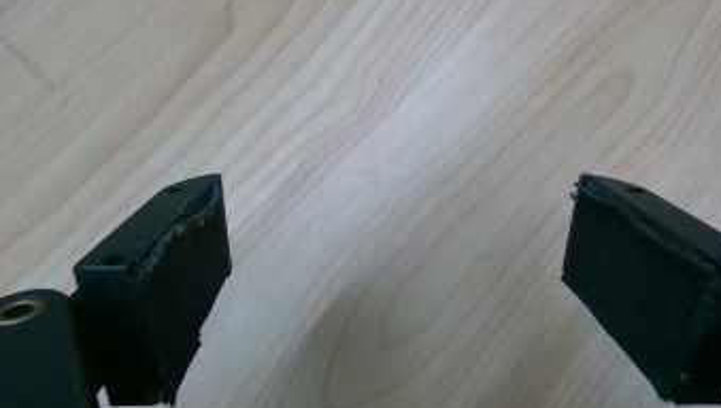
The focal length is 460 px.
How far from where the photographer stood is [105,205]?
151mm

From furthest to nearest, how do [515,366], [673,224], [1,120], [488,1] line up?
[1,120], [488,1], [515,366], [673,224]

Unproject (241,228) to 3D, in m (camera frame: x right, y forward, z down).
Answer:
(-0.035, 0.138, 0.007)

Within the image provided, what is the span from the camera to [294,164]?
0.472ft

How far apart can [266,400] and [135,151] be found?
9.5cm

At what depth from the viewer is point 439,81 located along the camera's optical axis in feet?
0.480

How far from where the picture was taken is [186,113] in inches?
6.30

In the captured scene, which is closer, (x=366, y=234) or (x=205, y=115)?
(x=366, y=234)

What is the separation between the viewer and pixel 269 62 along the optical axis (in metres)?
0.163

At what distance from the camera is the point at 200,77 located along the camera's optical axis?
0.166 meters

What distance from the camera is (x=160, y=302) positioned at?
0.239 feet

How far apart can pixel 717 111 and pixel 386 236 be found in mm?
98

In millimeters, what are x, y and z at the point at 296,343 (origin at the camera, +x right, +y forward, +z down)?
(-17, 121, 37)

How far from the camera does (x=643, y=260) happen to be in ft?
0.247

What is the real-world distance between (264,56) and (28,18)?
0.116 metres

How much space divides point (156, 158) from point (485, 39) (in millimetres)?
115

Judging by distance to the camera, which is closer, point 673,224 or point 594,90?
point 673,224

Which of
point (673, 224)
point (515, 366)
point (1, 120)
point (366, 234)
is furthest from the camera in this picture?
point (1, 120)

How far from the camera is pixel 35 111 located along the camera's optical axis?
17.5 centimetres

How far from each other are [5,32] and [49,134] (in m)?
0.066

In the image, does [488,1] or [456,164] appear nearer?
[456,164]

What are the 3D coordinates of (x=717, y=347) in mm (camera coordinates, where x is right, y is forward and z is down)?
(52, 65, 21)

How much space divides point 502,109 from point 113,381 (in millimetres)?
119
